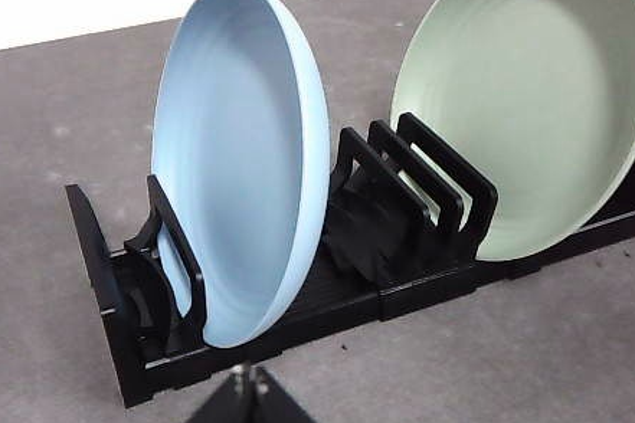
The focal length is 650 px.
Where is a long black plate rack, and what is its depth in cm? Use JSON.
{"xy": [390, 259], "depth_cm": 42.2}
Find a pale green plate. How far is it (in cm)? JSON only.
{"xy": [532, 62], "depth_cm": 42.3}
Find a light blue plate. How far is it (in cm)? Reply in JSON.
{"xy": [241, 130], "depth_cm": 38.8}
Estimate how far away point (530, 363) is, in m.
0.385
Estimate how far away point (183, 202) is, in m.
0.440
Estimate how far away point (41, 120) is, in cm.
61.2
